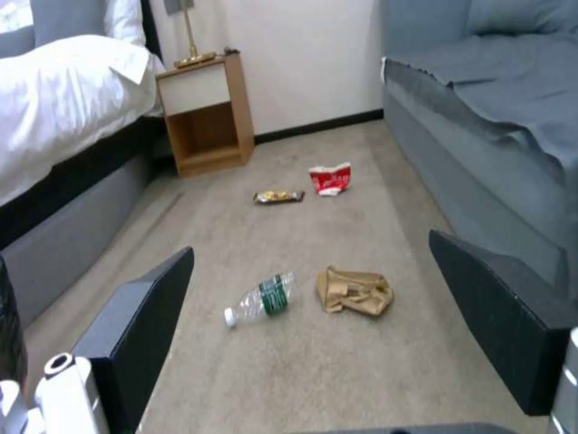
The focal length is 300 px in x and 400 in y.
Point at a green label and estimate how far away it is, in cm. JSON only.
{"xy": [274, 297], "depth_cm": 67.8}
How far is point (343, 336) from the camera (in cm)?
61.6
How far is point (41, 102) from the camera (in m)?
0.92
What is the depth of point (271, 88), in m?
1.83
